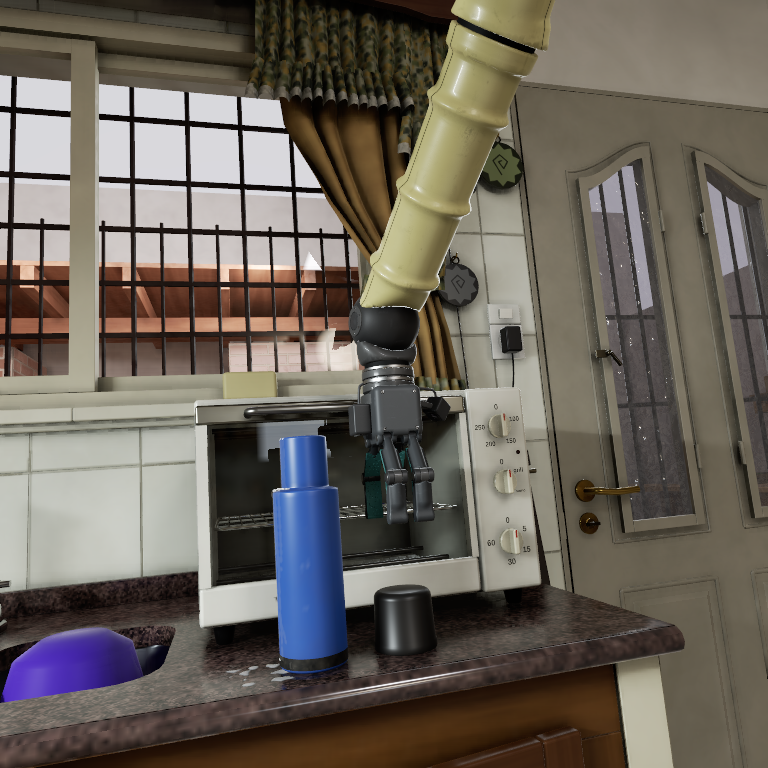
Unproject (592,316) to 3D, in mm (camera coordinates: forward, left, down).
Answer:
(1472, -523, -169)

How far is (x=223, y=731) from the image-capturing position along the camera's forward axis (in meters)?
0.557

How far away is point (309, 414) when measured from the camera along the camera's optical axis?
0.812m

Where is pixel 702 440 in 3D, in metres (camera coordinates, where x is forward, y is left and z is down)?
(1.493, -0.810, 0.144)

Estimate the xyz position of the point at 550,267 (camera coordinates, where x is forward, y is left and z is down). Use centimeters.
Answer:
(146.4, -41.6, -29.1)

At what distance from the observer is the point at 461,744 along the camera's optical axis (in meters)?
0.643

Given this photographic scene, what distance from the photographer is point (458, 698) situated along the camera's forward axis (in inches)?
25.60

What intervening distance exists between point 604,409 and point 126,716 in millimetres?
1208

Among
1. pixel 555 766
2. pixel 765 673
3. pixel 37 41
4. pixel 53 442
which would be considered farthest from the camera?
pixel 765 673

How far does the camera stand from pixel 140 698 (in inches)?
23.20

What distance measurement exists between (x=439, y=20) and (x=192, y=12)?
1.855 feet

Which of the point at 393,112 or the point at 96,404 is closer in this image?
the point at 96,404

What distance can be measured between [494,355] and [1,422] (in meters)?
1.016

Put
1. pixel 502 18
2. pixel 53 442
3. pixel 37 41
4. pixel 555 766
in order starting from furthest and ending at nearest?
pixel 37 41 → pixel 53 442 → pixel 555 766 → pixel 502 18

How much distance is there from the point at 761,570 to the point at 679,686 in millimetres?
367

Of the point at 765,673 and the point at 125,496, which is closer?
the point at 125,496

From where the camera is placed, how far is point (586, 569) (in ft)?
4.442

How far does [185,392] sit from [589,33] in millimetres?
1456

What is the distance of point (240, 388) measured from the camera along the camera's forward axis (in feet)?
3.930

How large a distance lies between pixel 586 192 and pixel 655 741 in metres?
1.243

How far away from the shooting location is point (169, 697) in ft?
1.923

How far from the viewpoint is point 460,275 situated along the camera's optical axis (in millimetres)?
1373
